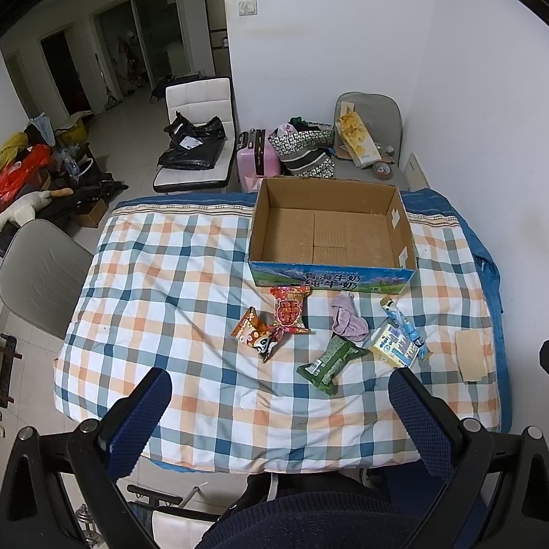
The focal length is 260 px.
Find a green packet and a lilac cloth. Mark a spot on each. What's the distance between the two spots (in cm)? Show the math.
Green packet: at (329, 364), depth: about 47.4 cm
Lilac cloth: at (348, 319), depth: about 51.4 cm
Offset in the image plane: about 9.2 cm
Depth offset = 51.4 - 47.4 = 4.0 cm
Straight-line distance = sqrt(offset in the image plane^2 + depth offset^2) = sqrt(9.2^2 + 4.0^2) = 10.0 cm
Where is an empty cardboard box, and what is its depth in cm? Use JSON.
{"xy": [402, 223], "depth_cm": 55.3}
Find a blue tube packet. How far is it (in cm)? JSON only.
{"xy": [404, 328], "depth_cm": 53.6}
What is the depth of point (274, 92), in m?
1.153
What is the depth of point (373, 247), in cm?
62.3
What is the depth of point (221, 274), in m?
0.596
